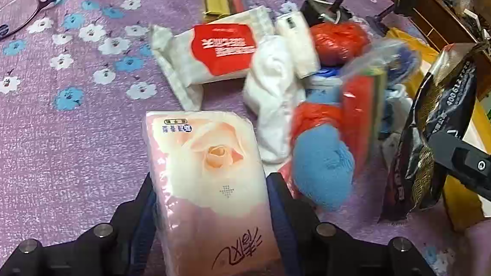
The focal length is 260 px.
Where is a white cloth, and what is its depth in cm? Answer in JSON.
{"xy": [274, 91], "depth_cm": 16.6}
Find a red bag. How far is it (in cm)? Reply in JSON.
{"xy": [340, 42], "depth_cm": 20.0}
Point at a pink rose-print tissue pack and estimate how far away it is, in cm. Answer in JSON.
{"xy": [214, 226], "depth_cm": 9.7}
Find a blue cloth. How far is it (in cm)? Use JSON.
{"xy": [321, 161], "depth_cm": 13.2}
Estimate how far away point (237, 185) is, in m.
0.11
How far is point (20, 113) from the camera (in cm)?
14.7
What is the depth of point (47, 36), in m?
0.20
